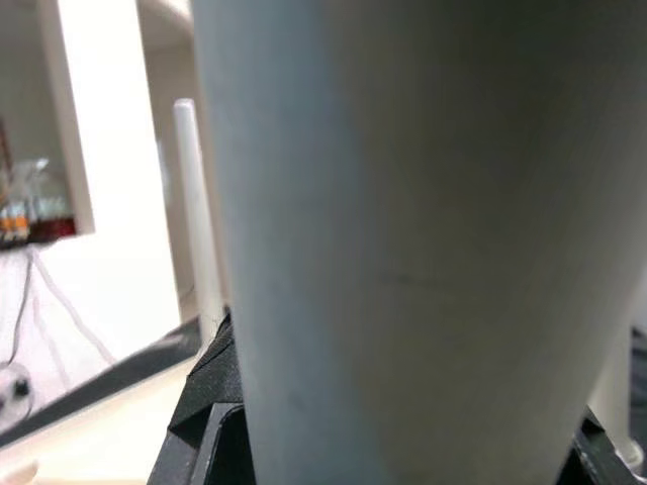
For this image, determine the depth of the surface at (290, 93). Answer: The camera is 0.042m from the surface at (290, 93).
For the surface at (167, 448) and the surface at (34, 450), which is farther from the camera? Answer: The surface at (34, 450) is further.
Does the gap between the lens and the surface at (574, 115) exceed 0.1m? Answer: no
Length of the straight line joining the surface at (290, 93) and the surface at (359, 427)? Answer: They're about 0.044m apart.
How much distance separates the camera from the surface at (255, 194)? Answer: The camera is 0.049m from the surface at (255, 194).
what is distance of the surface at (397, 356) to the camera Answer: About 0.050m.
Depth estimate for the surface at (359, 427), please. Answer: Its depth is about 0.056m.
